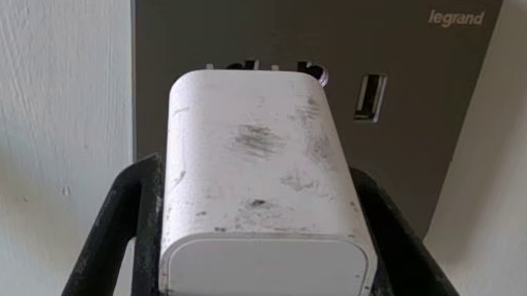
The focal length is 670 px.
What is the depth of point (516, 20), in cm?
16.4
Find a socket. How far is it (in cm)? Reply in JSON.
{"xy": [426, 99], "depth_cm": 16.8}
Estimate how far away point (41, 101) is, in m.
0.176
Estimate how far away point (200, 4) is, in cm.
15.2
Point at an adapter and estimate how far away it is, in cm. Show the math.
Pixel: (262, 266)
Edge pixels: (159, 276), (374, 276)
Apparent size = 374 - 159 = 215 px
Actual size ~ 3.1 cm
Depth = focal length * actual size / apparent size = 670 * 3.1 / 215 = 9.7 cm
